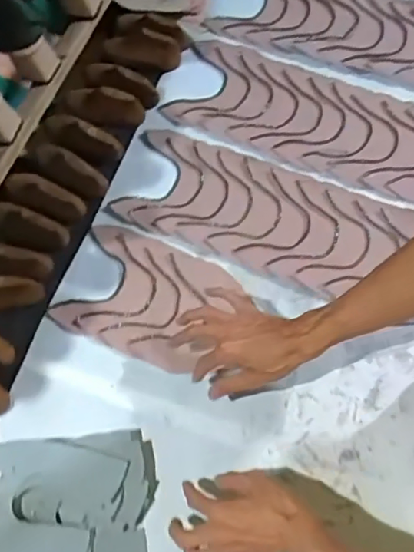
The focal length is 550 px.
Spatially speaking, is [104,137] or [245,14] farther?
[245,14]

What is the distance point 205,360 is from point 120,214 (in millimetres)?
292

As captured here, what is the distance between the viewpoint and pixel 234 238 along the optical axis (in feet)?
2.660

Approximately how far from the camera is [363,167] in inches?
32.31

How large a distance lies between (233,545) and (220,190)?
48.8cm

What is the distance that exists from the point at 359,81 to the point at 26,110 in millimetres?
509

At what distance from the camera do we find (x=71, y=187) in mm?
852

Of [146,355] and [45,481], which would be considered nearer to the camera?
[45,481]

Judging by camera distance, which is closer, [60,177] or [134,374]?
[134,374]

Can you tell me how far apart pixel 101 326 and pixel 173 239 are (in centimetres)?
16.3

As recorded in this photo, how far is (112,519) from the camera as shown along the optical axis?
26.49 inches

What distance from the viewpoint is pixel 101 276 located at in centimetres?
81.3

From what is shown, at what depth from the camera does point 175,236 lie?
0.821m

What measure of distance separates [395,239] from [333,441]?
0.288 meters

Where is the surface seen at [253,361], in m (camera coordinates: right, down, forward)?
(0.053, 0.097, 0.627)

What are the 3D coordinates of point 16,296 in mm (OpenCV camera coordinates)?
(-266, 30, 801)

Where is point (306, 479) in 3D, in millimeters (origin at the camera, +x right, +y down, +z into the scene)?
(125, 255, 681)

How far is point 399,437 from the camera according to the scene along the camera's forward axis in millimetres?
685

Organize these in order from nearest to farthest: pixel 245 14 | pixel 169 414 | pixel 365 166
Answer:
pixel 169 414 < pixel 365 166 < pixel 245 14

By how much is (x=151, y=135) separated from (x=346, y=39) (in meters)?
0.361

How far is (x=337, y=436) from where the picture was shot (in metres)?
0.698

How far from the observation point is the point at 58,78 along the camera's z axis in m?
0.825

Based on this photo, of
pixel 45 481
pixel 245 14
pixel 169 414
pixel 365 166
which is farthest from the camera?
pixel 245 14
